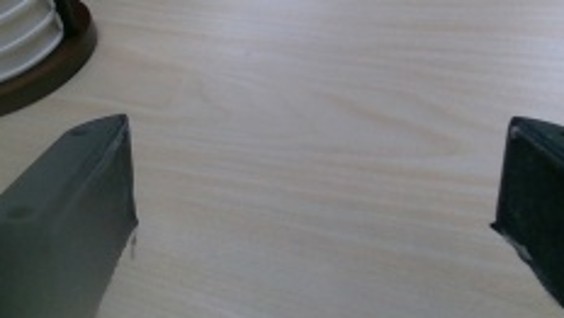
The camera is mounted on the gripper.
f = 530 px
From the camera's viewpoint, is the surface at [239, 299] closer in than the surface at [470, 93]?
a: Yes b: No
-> a
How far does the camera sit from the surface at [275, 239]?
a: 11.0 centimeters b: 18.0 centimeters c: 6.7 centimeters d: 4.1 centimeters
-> b
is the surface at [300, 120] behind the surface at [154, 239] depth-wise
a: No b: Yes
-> b
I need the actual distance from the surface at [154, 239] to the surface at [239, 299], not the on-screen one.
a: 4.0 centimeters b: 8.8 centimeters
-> a
